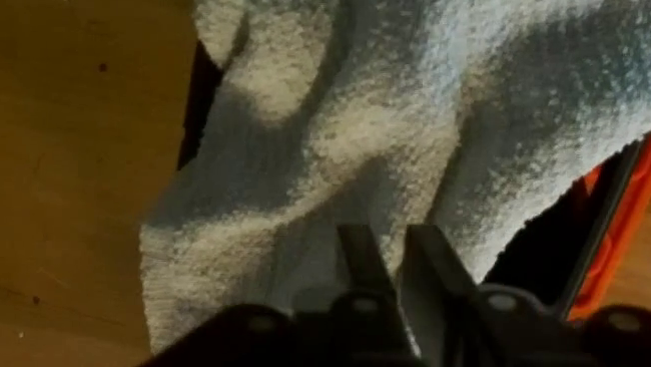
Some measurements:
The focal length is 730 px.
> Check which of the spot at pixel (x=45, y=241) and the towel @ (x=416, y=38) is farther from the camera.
The spot at pixel (x=45, y=241) is the farther one.
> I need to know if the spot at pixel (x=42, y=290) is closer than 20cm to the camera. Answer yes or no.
No.
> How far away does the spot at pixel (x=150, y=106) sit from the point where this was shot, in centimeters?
I'd estimate 39.4cm.
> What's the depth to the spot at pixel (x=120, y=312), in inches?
17.9in.
